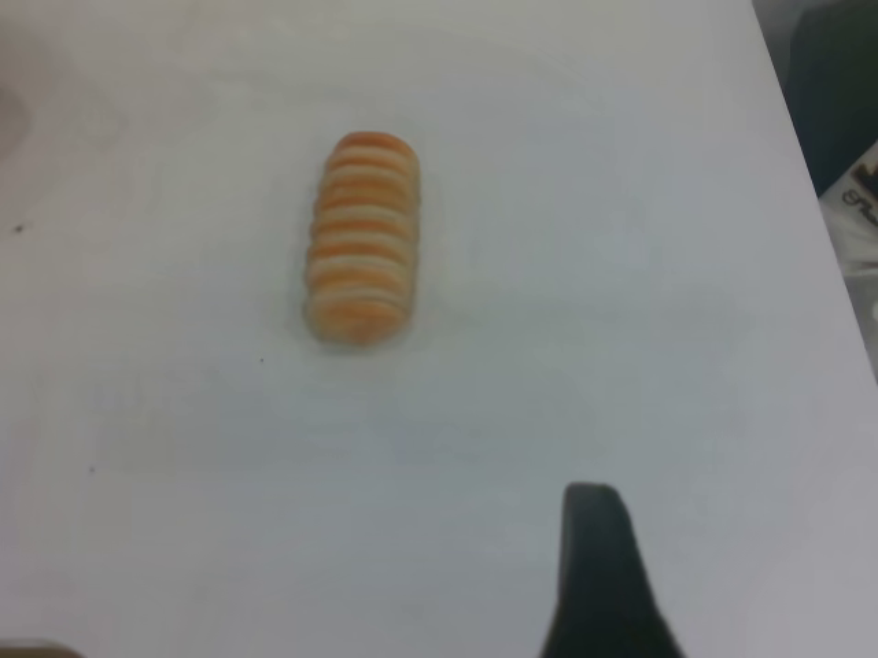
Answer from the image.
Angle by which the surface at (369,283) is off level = 8°
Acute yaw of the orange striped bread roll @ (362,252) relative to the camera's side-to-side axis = 89°
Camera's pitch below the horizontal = 58°
